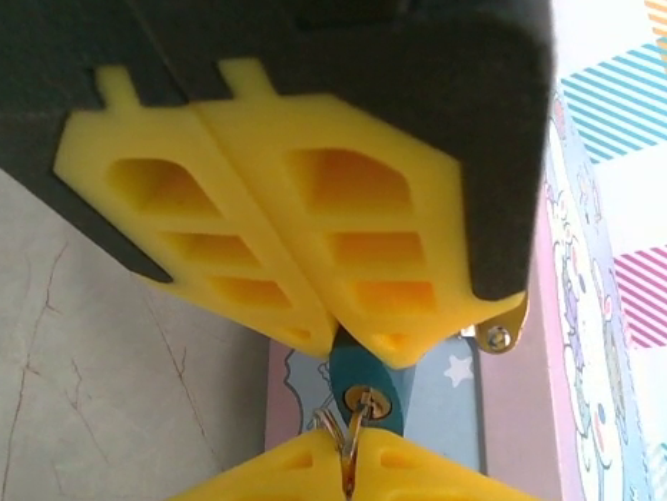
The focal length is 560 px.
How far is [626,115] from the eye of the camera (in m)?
0.497

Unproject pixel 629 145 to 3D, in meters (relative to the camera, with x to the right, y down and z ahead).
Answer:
(0.265, -0.094, 0.498)

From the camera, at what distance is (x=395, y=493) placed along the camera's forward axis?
0.070 m

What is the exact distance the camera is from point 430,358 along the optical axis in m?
0.116

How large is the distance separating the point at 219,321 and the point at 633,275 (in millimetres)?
456

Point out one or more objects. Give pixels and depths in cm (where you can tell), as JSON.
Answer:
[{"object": "small key ring", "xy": [332, 427]}, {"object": "padlock", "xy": [355, 374], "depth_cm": 9.0}]

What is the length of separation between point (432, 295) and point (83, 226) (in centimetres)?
4.2

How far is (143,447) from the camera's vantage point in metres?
0.141

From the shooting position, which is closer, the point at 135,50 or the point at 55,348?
the point at 135,50

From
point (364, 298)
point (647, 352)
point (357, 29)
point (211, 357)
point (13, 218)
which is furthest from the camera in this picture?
point (647, 352)

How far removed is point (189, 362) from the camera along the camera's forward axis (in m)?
0.157

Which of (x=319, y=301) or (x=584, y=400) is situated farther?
(x=584, y=400)

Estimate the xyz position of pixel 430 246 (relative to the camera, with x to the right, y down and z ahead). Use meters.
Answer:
(0.010, 0.000, 0.055)

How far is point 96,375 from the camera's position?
0.449 ft

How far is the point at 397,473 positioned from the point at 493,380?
0.168 ft

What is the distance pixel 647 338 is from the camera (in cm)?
50.3

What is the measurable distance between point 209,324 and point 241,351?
0.014 meters

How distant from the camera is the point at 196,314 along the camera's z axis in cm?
16.2
